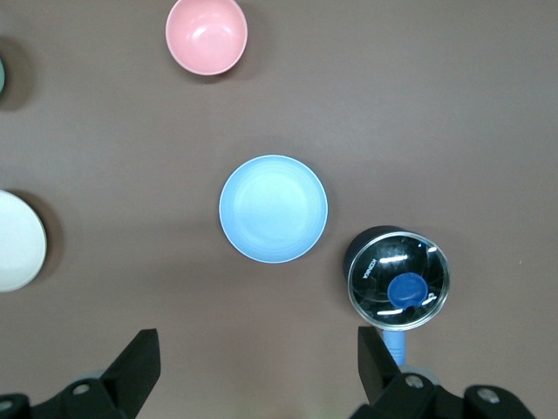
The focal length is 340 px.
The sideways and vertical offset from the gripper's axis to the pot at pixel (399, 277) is 20.9 cm right and 9.4 cm down.
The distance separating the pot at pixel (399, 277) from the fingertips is 44.2 cm.
